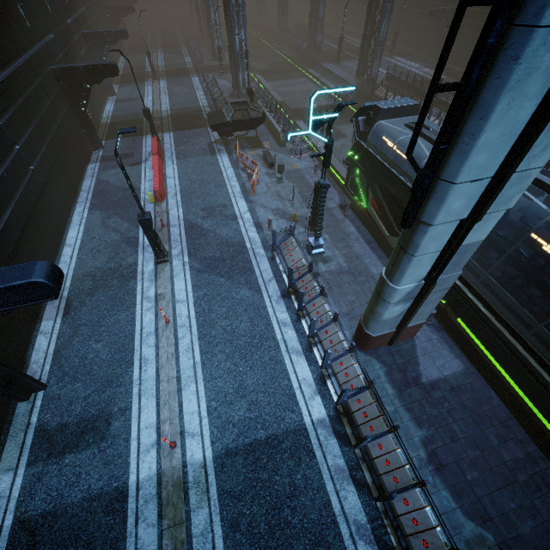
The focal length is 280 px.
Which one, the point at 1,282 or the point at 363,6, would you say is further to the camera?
the point at 363,6

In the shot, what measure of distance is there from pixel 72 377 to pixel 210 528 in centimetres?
642

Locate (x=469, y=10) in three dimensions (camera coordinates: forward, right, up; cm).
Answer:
(3000, 2123, 2883)

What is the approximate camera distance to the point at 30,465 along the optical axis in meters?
7.68

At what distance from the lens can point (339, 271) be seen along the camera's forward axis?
12148 mm

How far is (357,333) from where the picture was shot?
955cm

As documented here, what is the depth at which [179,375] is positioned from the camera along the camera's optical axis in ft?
30.4

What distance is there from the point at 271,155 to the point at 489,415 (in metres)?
17.8

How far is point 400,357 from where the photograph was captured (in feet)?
31.4

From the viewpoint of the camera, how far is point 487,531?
6.69 meters

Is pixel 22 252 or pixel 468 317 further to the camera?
pixel 22 252

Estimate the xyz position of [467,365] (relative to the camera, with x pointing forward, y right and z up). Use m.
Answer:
(9.35, 6.53, -3.08)

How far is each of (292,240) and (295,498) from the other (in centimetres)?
910

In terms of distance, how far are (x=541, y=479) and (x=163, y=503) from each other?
9986 millimetres

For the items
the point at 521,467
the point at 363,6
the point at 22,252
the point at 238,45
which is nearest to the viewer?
the point at 521,467

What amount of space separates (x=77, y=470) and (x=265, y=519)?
17.4 feet

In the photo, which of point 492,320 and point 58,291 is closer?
point 58,291

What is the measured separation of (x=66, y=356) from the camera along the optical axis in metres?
9.76

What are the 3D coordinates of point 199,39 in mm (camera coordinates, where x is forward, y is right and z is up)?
(45500, -12441, 39030)

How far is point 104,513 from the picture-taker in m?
7.00

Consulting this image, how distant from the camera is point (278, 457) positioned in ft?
25.3

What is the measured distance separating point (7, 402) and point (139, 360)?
389cm

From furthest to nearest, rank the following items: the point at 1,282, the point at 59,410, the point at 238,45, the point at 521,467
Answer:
the point at 238,45
the point at 59,410
the point at 521,467
the point at 1,282
